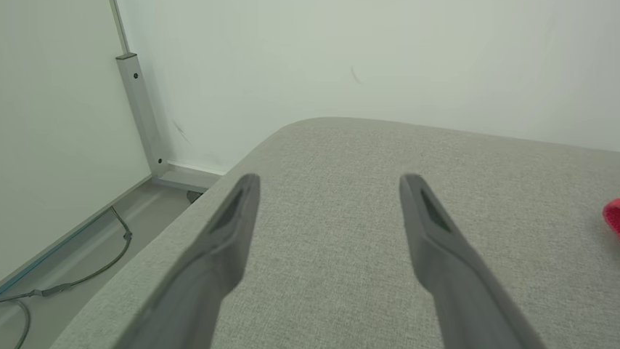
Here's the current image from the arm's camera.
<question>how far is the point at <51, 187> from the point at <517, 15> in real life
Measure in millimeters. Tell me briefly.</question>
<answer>Around 851mm, point to point.</answer>
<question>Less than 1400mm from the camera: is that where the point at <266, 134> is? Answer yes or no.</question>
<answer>Yes.</answer>
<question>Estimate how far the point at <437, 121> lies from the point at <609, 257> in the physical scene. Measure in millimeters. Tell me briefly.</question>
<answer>Roughly 405mm.</answer>
